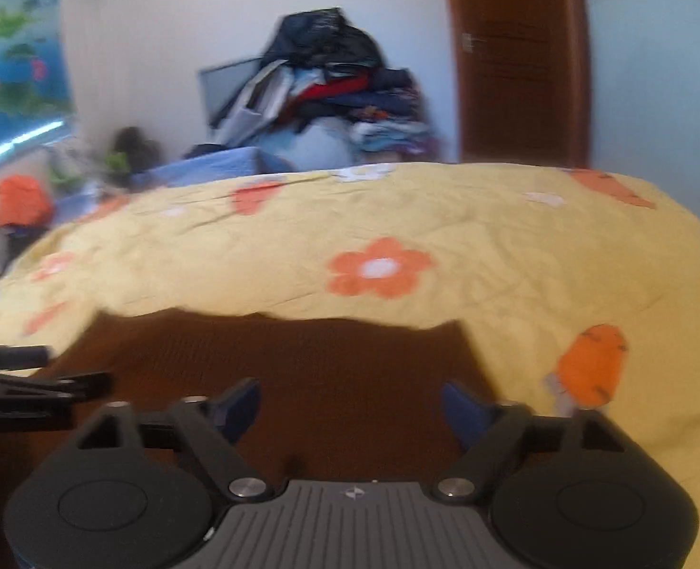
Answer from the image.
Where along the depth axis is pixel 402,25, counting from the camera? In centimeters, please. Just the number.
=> 177.9
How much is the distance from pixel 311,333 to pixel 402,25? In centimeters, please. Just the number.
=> 229.1
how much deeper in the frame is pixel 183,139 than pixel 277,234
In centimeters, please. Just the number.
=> 199.1
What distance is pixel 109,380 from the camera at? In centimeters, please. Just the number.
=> 22.0
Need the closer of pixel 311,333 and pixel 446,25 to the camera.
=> pixel 311,333
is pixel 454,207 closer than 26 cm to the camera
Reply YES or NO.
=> NO
